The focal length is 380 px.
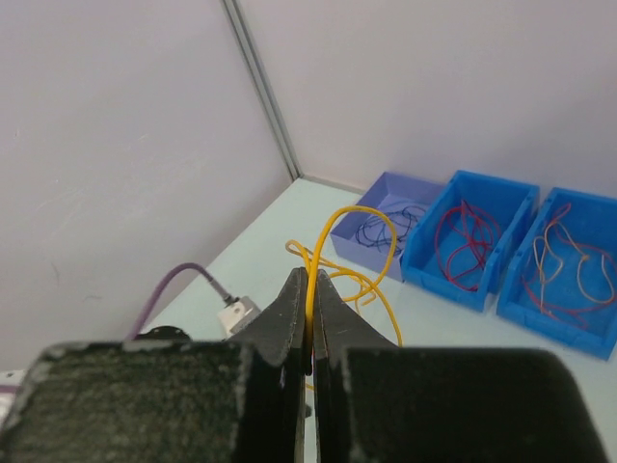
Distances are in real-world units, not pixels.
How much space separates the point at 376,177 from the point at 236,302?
22.55 inches

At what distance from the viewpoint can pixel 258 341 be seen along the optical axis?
0.255 ft

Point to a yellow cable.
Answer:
(360, 208)

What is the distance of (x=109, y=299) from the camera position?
810 mm

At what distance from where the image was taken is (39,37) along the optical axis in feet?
1.941

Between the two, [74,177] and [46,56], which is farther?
[74,177]

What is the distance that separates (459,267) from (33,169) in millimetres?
783

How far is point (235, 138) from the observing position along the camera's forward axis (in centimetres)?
93.5

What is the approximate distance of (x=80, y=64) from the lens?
0.643 meters

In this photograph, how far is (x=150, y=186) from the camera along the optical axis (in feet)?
2.648

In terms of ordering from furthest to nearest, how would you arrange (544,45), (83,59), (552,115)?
(83,59) → (552,115) → (544,45)

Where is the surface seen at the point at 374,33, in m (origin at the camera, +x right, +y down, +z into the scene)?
(0.110, -0.356, 0.664)

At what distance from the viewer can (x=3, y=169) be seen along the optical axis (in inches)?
23.89

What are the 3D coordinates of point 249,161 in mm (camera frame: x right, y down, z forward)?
(-166, -189, 988)

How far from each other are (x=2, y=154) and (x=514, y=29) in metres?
0.805

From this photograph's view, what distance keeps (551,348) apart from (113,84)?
873 mm

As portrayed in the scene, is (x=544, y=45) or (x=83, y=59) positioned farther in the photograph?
(x=83, y=59)

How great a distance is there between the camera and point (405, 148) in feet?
2.636
